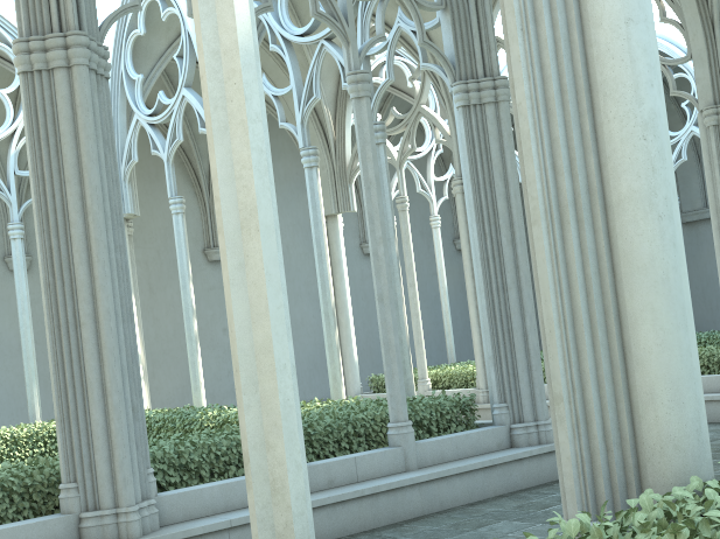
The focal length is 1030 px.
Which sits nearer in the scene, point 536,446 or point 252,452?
point 252,452

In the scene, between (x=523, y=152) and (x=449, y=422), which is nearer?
(x=523, y=152)

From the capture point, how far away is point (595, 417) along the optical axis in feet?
12.7

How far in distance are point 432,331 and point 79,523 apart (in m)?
20.5

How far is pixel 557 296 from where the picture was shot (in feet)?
12.9

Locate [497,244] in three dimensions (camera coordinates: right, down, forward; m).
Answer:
(1.38, -0.25, 10.48)

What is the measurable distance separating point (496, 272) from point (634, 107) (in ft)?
21.6

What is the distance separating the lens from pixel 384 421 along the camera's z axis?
9.85 m

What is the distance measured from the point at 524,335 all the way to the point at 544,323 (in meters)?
6.55

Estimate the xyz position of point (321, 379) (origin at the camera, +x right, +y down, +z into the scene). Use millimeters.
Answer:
(-930, 2657, 24825)

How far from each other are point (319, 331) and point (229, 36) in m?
22.0

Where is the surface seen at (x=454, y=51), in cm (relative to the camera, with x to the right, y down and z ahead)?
(96, -221, 1062)

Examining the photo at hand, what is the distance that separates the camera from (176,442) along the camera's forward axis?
8.62m

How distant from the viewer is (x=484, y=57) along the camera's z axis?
1066 cm

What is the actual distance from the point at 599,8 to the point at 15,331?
1805 cm

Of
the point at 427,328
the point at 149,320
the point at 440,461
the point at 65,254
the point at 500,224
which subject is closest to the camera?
the point at 65,254

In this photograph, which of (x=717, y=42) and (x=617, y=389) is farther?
(x=717, y=42)

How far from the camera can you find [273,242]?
9.95 feet

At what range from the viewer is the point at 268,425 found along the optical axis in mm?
2981

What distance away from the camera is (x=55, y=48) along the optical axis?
7553mm

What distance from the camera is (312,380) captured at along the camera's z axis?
24.6 m

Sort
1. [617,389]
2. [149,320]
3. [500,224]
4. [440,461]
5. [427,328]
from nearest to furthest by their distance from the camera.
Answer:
1. [617,389]
2. [440,461]
3. [500,224]
4. [149,320]
5. [427,328]

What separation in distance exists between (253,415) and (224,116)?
88 cm
